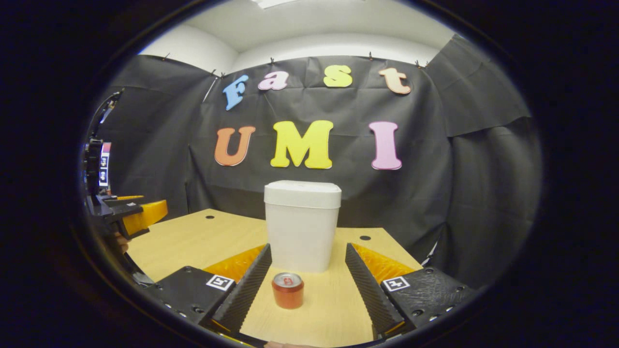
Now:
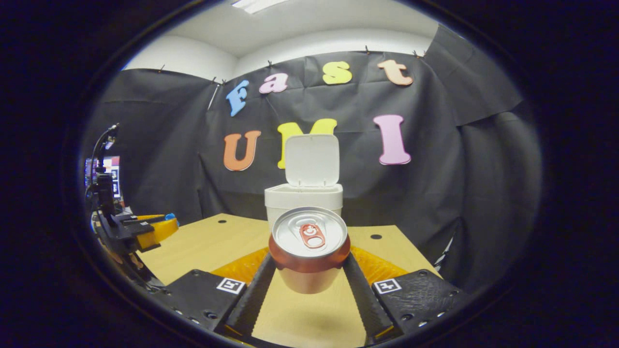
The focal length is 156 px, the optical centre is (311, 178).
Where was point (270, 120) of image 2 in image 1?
[266, 117]
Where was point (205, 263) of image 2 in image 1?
[194, 259]
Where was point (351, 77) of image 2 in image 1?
[351, 82]
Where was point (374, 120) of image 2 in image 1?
[370, 125]
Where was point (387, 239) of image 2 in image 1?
[376, 241]
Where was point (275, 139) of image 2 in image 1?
[270, 137]
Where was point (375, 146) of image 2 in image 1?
[369, 150]
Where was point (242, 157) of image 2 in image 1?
[234, 152]
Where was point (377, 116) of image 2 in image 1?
[373, 122]
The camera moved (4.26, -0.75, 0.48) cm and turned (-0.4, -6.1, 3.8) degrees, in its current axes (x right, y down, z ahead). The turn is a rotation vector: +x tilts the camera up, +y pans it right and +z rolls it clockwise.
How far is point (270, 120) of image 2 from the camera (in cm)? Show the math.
Same point in image 1: (266, 117)
Lens distortion: too large to triangulate
Depth: about 89.3 cm
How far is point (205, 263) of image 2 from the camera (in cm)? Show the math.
Same point in image 1: (194, 259)
Lens distortion: too large to triangulate
Depth: about 35.5 cm
